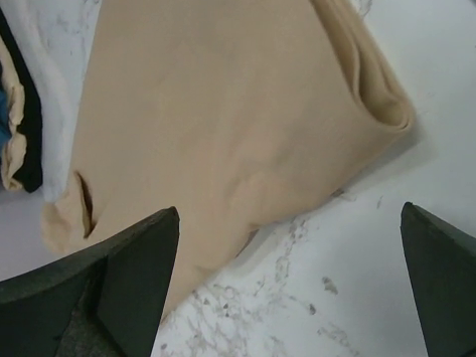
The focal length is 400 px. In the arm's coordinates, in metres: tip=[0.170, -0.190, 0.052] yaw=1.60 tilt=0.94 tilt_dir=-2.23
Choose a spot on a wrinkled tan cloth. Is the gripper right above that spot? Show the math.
Wrinkled tan cloth: at (242, 91)
Where the gripper would land: (364, 185)
Gap right in the image ≈ -0.087 m
Gap up in the image ≈ 0.034 m
Image right, in the arm's axes = (cos(yaw), sin(yaw)) = (cos(1.60), sin(1.60)) = (-0.029, 1.000)
Image up, in the arm's axes = (-sin(yaw), cos(yaw)) = (-1.000, -0.029)
Move = gap right · image right + gap up · image up = -0.087 · (-0.029, 1.000) + 0.034 · (-1.000, -0.029) = (-0.031, -0.088) m
New position = tip + move = (0.170, -0.190) + (-0.031, -0.088) = (0.139, -0.278) m
Distance to move = √((-0.031)² + (-0.088)²) = 0.093 m
Lined up (within 0.02 m)? 0.093 ≥ 0.02, so no
